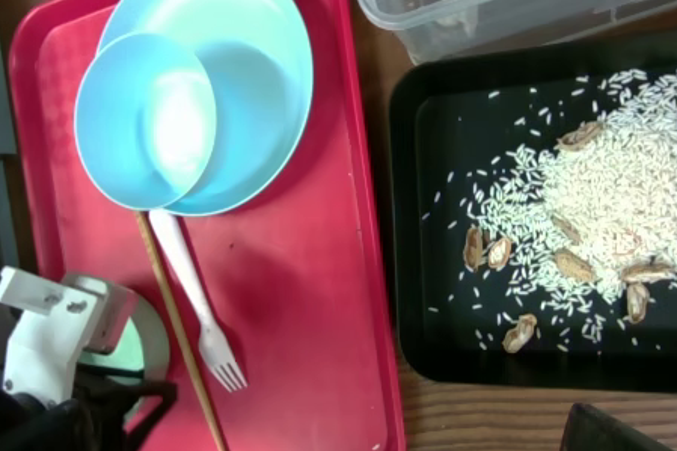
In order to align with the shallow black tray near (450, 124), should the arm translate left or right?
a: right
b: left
a
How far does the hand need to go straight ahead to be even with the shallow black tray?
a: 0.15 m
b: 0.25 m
b
